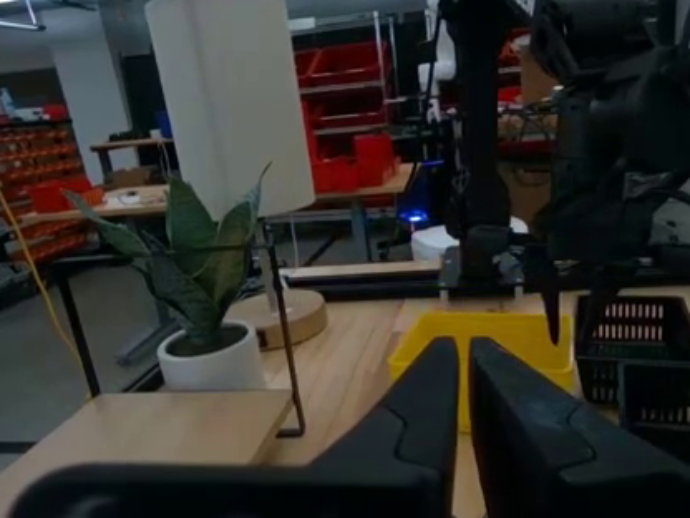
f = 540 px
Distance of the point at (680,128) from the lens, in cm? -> 32.0 cm
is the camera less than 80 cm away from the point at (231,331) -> yes
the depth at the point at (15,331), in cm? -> 355.1 cm
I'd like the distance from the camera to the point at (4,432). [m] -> 2.351 m
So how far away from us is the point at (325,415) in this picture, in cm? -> 53.5 cm
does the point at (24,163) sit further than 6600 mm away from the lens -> no
